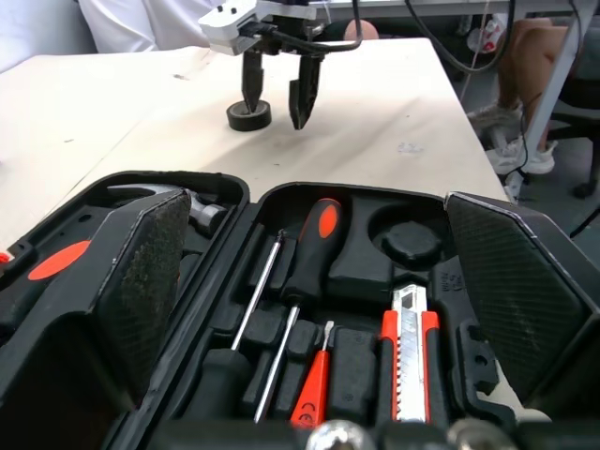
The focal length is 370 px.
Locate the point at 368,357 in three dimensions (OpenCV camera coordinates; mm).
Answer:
(32, 63, 175)

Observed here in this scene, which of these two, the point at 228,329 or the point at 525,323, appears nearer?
the point at 525,323

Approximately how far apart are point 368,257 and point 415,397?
0.277ft

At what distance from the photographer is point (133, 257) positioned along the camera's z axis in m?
0.064

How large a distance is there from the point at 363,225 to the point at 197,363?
13.0cm

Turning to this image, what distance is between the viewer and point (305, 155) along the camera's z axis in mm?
384

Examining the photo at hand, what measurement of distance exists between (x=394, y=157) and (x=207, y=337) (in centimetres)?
26.6

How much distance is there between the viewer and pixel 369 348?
0.586 feet

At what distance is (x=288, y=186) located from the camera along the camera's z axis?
0.903ft

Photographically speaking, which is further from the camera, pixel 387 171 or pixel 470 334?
pixel 387 171

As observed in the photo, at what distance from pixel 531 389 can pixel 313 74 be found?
349 millimetres

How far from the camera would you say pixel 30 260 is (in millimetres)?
250

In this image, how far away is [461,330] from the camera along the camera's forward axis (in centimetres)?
17.3

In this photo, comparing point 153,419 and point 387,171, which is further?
point 387,171

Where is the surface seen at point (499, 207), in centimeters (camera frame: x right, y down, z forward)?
(4.2, -0.3, 7.7)

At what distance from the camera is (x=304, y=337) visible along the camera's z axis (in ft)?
0.613

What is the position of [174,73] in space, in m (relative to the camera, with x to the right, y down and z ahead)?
(-0.227, -0.272, 0.665)

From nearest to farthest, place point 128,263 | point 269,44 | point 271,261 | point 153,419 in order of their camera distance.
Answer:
point 128,263
point 153,419
point 271,261
point 269,44

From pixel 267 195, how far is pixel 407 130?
0.223 metres

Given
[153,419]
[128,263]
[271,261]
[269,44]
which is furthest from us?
[269,44]

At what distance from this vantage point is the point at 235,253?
227 mm

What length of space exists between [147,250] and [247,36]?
0.286 meters

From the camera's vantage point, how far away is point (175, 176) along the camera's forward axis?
300 mm
